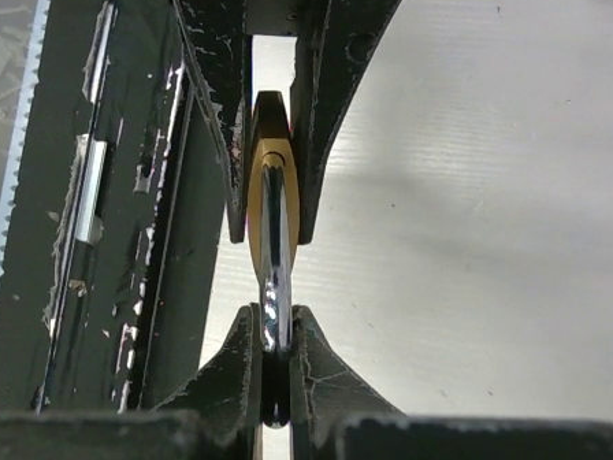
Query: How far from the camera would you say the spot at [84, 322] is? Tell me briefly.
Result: 34.9 cm or so.
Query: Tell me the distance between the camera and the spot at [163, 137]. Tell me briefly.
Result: 35.4 cm, roughly.
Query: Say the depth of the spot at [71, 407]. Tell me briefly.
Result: About 34.3 cm from the camera.
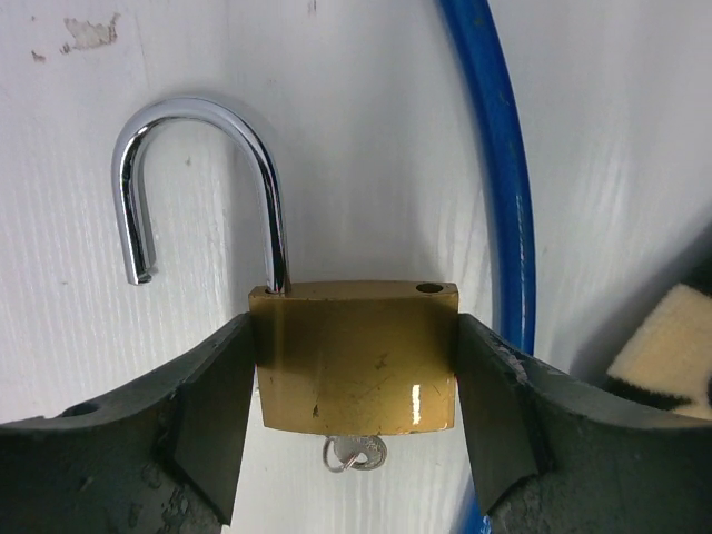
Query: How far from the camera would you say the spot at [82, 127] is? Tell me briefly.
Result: 13.5 cm or so.
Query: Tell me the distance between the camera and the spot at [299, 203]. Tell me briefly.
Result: 14.6 cm, roughly.
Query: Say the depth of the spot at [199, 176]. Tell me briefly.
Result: About 14.1 cm from the camera.
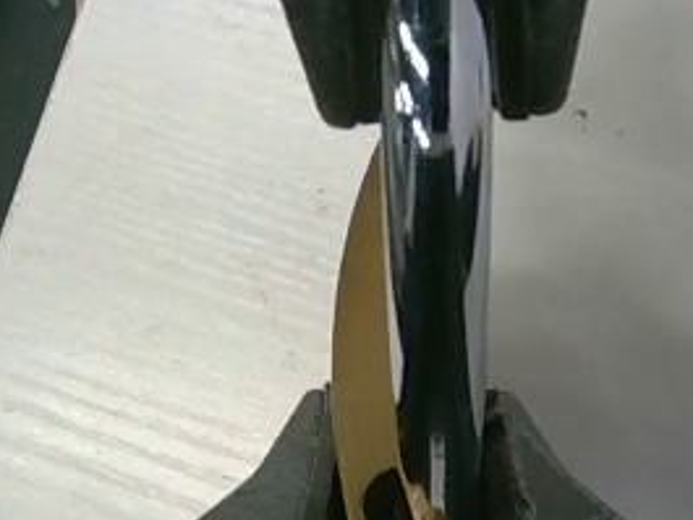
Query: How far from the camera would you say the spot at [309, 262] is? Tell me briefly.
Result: 18.3 cm or so.
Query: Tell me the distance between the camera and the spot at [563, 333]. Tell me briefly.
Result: 17.0 cm, roughly.
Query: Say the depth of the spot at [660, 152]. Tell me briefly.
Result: About 17.0 cm from the camera.
